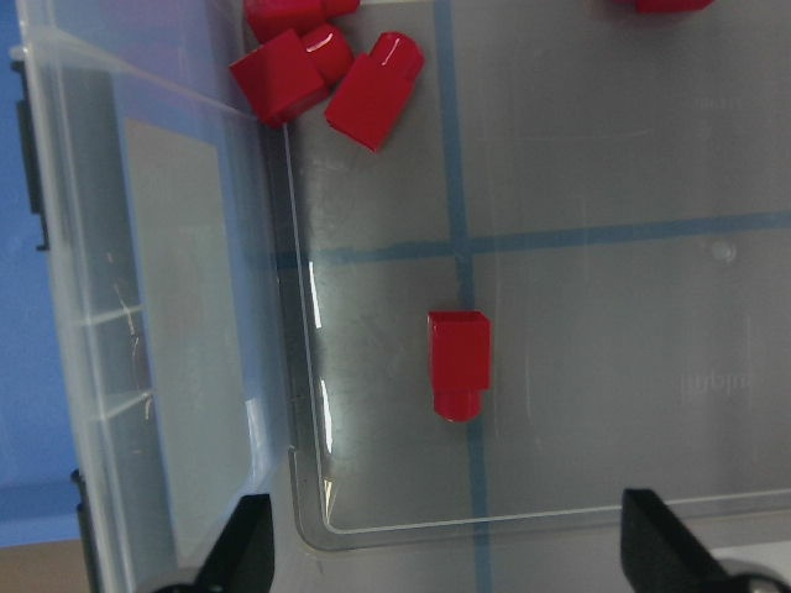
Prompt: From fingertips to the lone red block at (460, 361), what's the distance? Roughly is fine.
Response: Around 0.14 m to the lone red block at (460, 361).

